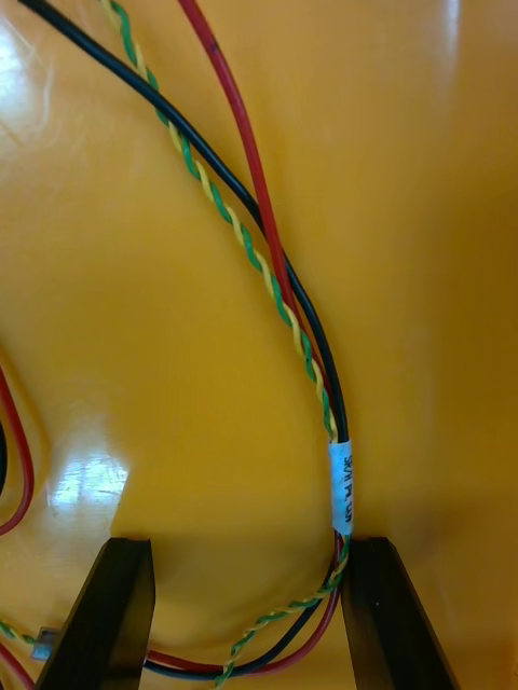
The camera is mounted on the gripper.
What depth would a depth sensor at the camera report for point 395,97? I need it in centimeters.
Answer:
Close to 6.4 cm.
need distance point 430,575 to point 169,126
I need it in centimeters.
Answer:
Just about 11.1 cm.
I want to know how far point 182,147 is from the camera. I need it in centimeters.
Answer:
6.8 cm.
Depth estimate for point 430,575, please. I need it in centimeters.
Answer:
Maybe 10.1 cm.
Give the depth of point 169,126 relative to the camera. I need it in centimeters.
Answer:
Point 169,126 sits about 6.6 cm away.
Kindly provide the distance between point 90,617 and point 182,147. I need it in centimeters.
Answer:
They're about 8.5 cm apart.
